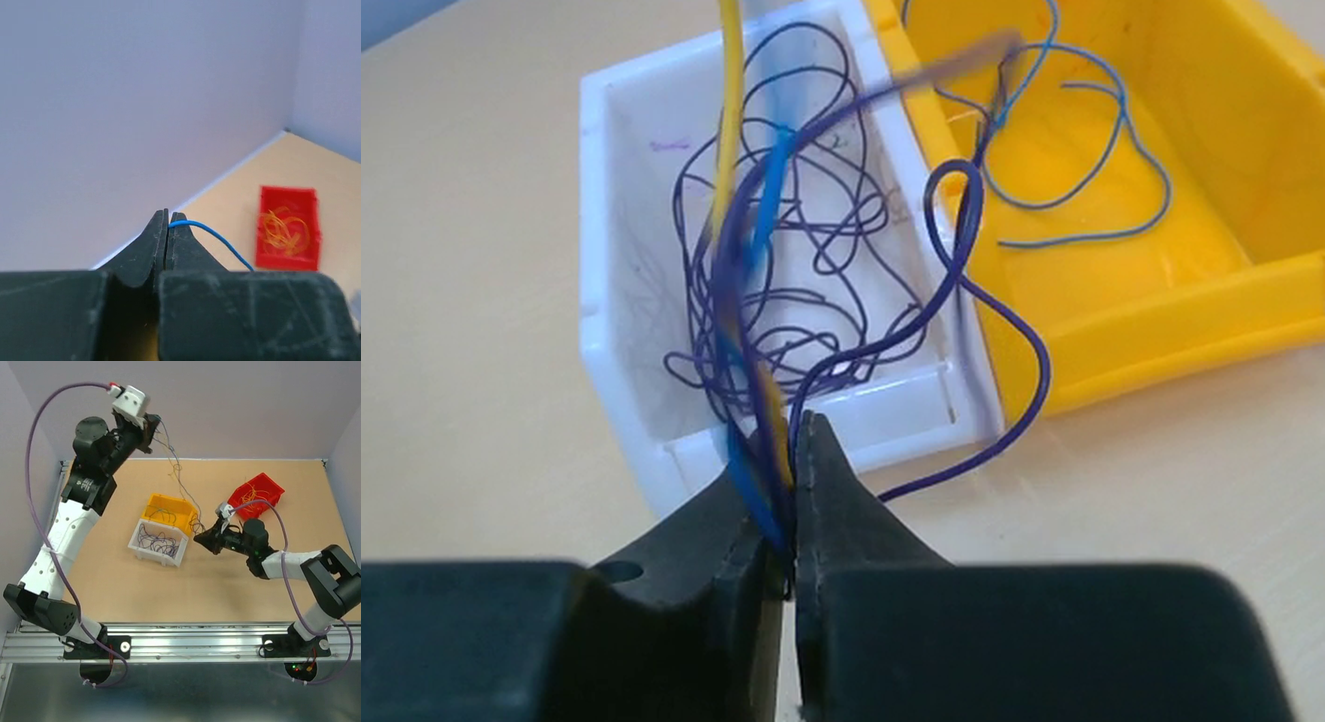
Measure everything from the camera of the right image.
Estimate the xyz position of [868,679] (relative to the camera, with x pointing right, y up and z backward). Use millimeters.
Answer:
(1, -13, -31)

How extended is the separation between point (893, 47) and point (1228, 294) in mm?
141

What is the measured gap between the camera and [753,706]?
68mm

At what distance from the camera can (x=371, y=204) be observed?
1.380 feet

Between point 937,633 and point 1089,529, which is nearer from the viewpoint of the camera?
point 937,633

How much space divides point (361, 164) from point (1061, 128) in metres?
0.415

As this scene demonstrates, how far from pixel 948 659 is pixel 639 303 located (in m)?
0.243

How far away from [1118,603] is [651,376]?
9.16 inches

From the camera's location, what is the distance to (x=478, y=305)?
0.358m

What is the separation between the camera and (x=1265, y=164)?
0.248m

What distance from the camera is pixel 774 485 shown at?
105 millimetres

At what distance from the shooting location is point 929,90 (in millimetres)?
250

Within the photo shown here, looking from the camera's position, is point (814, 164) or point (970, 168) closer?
point (970, 168)

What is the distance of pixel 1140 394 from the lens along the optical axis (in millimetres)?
263

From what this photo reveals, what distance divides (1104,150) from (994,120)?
0.051m

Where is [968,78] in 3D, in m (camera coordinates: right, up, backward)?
(0.056, 0.125, -0.325)

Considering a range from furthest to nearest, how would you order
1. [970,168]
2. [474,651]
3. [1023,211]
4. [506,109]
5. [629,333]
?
[506,109] > [1023,211] > [629,333] > [970,168] > [474,651]

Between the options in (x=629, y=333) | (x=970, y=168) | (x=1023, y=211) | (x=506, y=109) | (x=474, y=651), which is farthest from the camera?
(x=506, y=109)

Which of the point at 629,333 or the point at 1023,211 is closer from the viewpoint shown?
the point at 629,333

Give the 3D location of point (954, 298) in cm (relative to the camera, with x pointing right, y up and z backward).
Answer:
(3.4, 1.9, -22.3)

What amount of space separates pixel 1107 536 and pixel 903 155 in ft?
0.456

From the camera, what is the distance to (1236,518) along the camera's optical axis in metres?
0.235

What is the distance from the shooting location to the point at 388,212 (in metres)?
0.414
